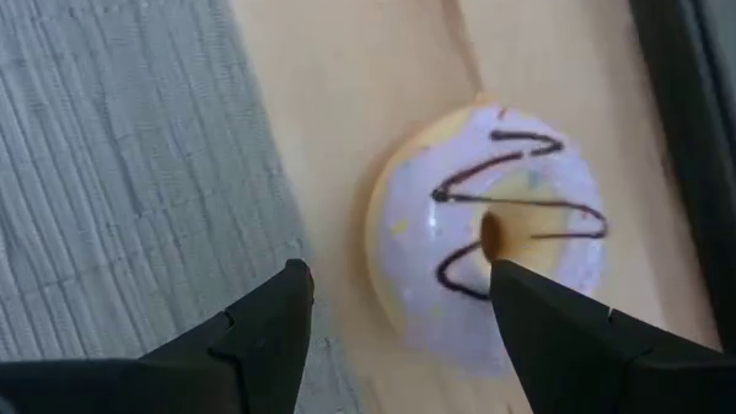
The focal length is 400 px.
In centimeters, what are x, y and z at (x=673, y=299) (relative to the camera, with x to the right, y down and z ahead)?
(14.1, 4.2, 18.2)

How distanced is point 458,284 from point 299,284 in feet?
0.14

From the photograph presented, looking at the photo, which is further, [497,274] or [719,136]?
[719,136]

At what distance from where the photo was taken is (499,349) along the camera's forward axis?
0.11 metres

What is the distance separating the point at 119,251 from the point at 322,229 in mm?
55

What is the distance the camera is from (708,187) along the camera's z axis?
179 mm

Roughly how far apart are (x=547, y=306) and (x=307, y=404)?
0.08m

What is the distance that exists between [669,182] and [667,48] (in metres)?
0.06

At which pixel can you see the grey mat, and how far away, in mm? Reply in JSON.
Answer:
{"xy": [106, 167], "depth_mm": 103}

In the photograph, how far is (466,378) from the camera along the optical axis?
0.14m

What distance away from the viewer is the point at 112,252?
10.2cm

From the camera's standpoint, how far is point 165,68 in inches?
4.33

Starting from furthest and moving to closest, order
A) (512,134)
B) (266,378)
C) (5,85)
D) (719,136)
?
(719,136) → (512,134) → (5,85) → (266,378)

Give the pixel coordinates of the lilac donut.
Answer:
(493, 247)

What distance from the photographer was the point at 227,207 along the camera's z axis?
0.11 metres

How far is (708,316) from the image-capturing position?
0.624ft

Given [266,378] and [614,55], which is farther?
[614,55]

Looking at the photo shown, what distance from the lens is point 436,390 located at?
0.441 feet

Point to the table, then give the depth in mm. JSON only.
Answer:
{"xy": [364, 69], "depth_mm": 132}

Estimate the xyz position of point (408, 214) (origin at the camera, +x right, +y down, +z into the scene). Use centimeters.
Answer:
(1.1, 0.2, 10.8)
